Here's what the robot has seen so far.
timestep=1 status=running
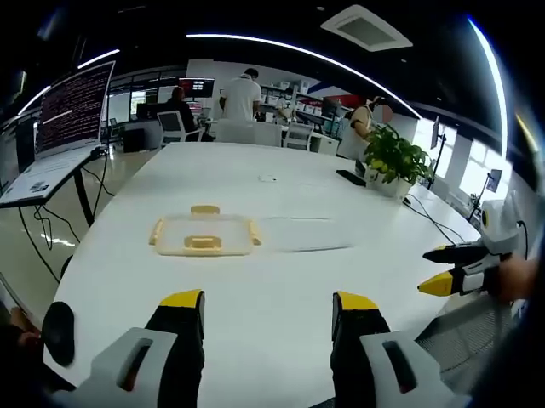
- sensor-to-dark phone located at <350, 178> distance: 0.795 m
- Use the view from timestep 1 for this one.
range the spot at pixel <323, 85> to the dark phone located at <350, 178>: 5.675 m
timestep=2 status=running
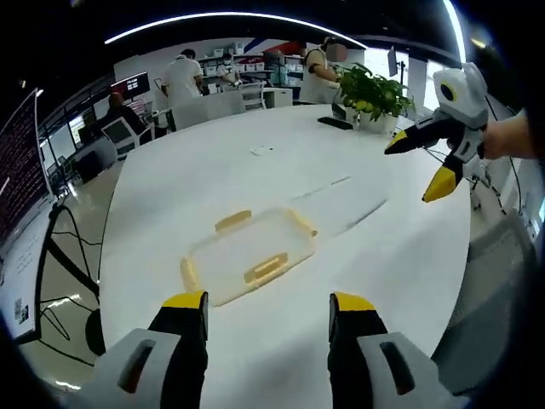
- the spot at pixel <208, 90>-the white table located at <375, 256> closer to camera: the white table located at <375, 256>
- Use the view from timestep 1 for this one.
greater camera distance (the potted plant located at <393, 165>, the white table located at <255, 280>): the potted plant
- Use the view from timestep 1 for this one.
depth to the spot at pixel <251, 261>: 0.287 m
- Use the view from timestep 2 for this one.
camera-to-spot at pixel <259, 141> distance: 0.570 m
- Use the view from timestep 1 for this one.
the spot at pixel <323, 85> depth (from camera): 4.643 m
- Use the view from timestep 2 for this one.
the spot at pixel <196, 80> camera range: 1.811 m
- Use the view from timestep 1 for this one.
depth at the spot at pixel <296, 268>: 0.289 m
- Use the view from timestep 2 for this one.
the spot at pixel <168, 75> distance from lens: 1.553 m
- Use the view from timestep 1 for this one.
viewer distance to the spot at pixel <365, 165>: 0.871 m
